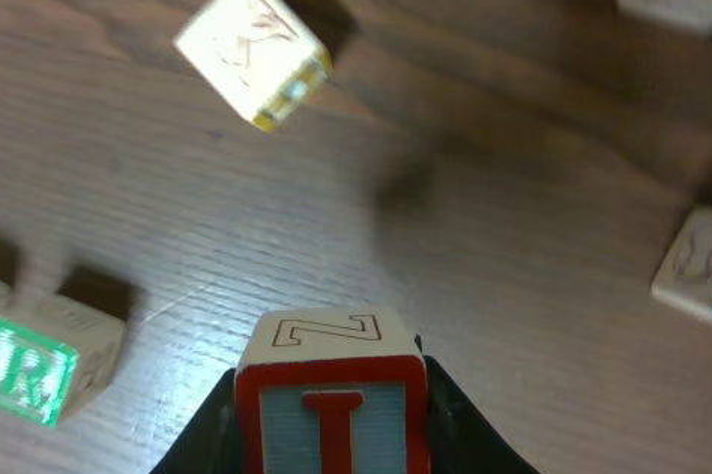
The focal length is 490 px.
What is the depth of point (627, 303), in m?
0.158
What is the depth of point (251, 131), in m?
0.166
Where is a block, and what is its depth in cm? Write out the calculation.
Pixel: (331, 372)
Edge pixels: (236, 408), (427, 403)
Span in pixels = √((427 − 236)² + (408 − 403)²) = 191 px
Physical span ≈ 3.0 cm
Depth = focal length × physical span / span in pixels = 490 × 3.0 / 191 = 7.7 cm
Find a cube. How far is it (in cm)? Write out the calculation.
Pixel: (54, 338)
Edge pixels: (25, 417), (70, 301)
Span in pixels = √((70 − 25)² + (417 − 301)²) = 124 px
Physical span ≈ 3.9 cm
Depth = focal length × physical span / span in pixels = 490 × 3.9 / 124 = 15.4 cm
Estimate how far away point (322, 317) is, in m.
0.100
